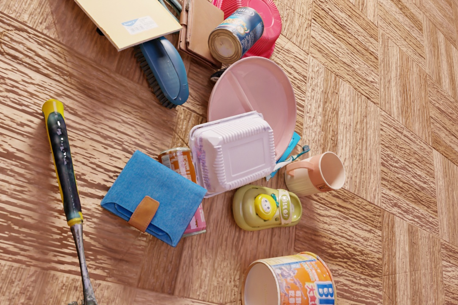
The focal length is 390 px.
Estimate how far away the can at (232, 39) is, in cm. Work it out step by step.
Edges: (213, 57), (258, 13)
Actual size across the view ~ 12.4 cm
Size in pixels = sqrt((258 - 213)**2 + (57 - 13)**2) = 63 px
Distance = focal length * actual size / size in pixels = 390 * 12.4 / 63 = 76.8 cm
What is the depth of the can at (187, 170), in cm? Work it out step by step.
Edges: (173, 148), (192, 235)
Actual size across the view ~ 15.1 cm
Size in pixels = sqrt((192 - 173)**2 + (235 - 148)**2) = 89 px
Distance = focal length * actual size / size in pixels = 390 * 15.1 / 89 = 66.2 cm
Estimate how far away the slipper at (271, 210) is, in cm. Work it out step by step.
Edges: (231, 207), (302, 207)
Actual size across the view ~ 14.0 cm
Size in pixels = 302 - 231 = 71 px
Distance = focal length * actual size / size in pixels = 390 * 14.0 / 71 = 76.9 cm
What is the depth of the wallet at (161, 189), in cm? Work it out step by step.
Edges: (117, 177), (191, 220)
Actual size across the view ~ 13.2 cm
Size in pixels = sqrt((191 - 117)**2 + (220 - 177)**2) = 86 px
Distance = focal length * actual size / size in pixels = 390 * 13.2 / 86 = 59.9 cm
